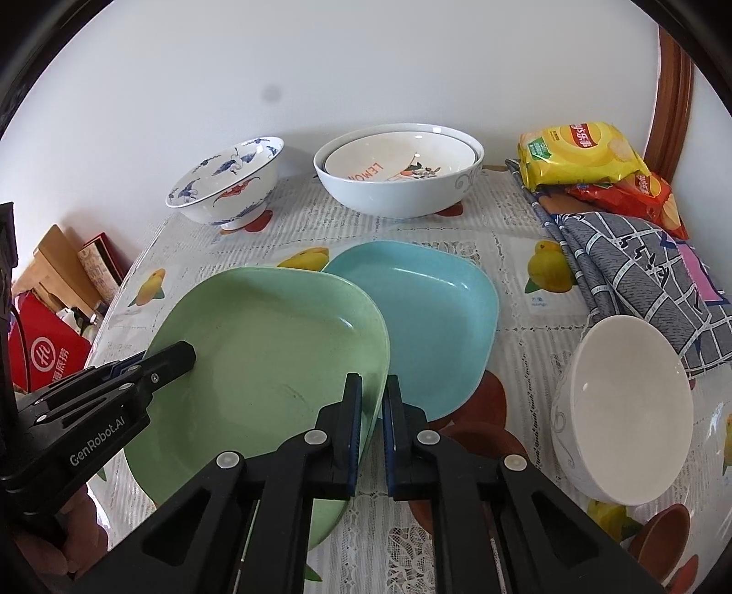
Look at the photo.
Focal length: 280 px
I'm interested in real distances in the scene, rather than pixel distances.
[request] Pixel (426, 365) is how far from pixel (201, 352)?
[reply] The segment joining pixel (201, 352) and pixel (426, 365) has a length of 15.3 cm.
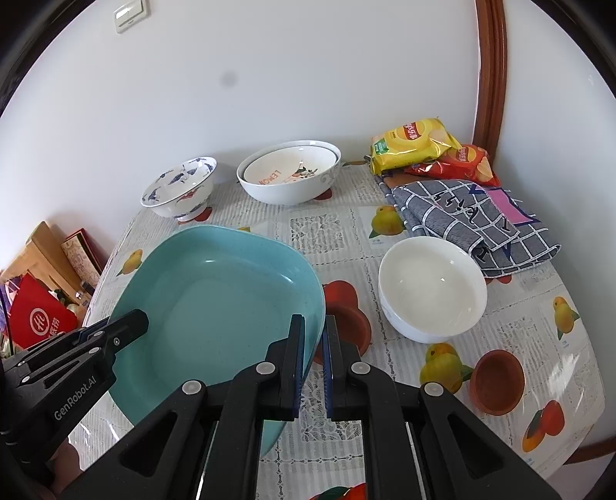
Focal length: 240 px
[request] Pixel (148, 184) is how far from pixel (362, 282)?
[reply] The segment joining pixel (362, 282) and pixel (148, 184) has a length of 58.9 cm.
